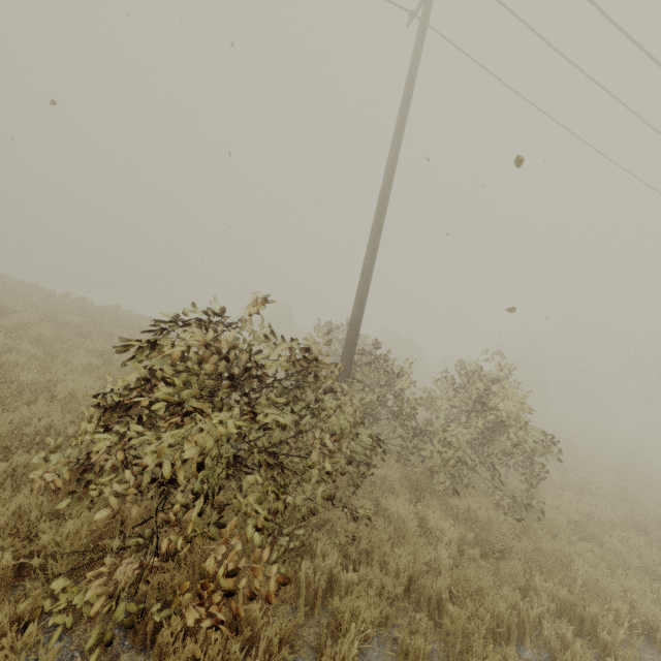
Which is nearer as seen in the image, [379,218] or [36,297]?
[379,218]

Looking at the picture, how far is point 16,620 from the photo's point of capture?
8.02ft

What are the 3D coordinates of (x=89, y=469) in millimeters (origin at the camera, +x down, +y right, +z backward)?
(1593, -2766, -3791)

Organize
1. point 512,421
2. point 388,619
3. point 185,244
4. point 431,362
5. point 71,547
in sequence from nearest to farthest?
point 71,547 → point 388,619 → point 512,421 → point 431,362 → point 185,244

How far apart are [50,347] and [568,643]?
35.0 feet

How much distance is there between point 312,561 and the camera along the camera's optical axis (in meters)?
3.72

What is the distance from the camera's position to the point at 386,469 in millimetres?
6168

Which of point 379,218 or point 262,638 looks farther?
point 379,218

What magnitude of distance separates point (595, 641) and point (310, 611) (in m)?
3.62

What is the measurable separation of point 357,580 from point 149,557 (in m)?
2.09

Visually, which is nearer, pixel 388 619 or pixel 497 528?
pixel 388 619

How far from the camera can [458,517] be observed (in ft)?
19.8

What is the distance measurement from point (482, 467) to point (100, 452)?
859 cm

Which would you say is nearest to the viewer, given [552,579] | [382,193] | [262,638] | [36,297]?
[262,638]

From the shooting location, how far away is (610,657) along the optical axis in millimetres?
3703

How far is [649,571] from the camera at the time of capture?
5.98 meters

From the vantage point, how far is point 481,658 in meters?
2.90

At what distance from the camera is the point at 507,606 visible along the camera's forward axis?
154 inches

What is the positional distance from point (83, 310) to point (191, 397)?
13.9m

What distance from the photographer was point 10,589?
9.39 ft

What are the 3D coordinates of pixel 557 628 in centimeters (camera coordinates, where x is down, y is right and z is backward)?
(348, 265, -386)
